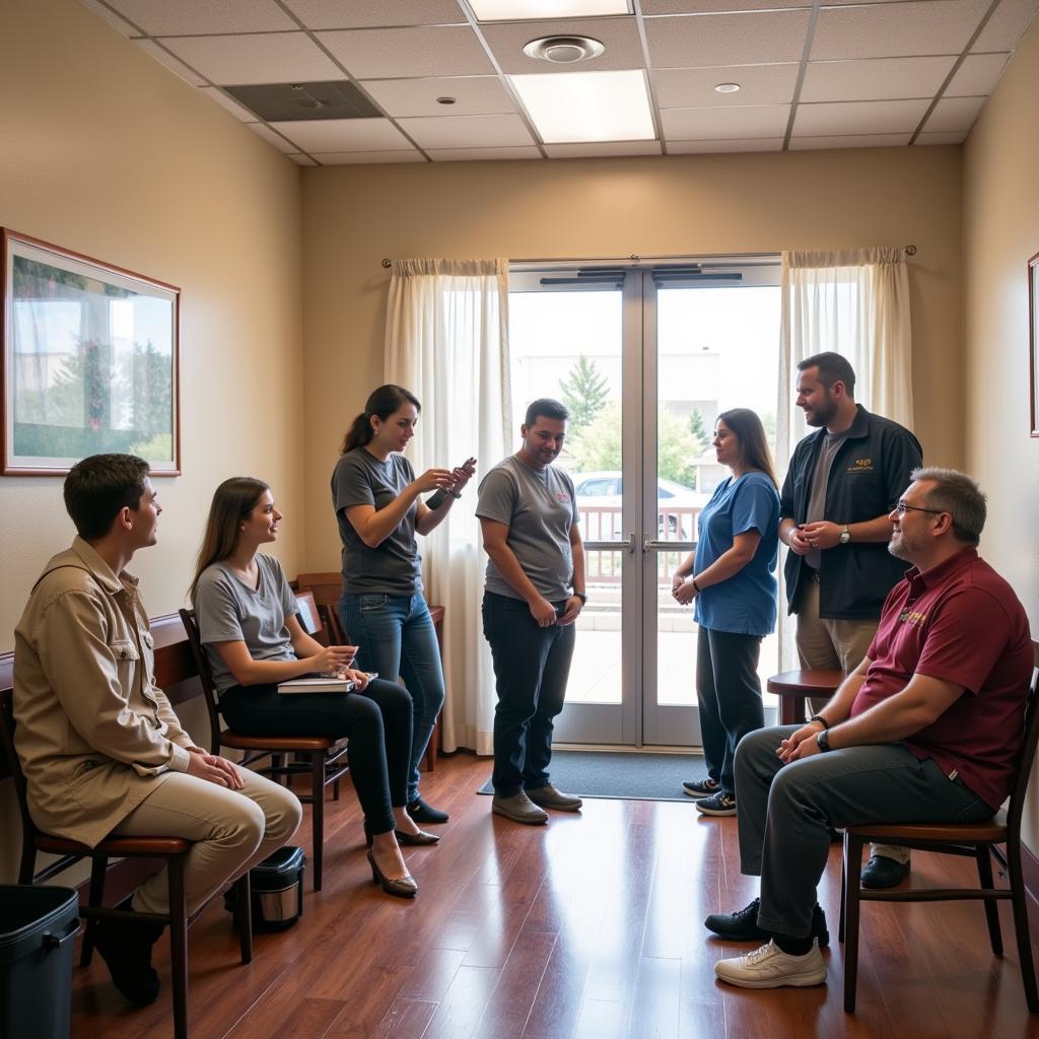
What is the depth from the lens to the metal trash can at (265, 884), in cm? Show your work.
Edge pixels: (282, 847), (282, 931)
True size across the line of sight ≈ 24.2 cm
Size in the image = 931 - 847 = 84 px
Focal length ≈ 1060 px
Distance = focal length · true size / size in the image = 1060 · 24.2 / 84 = 305.4 cm
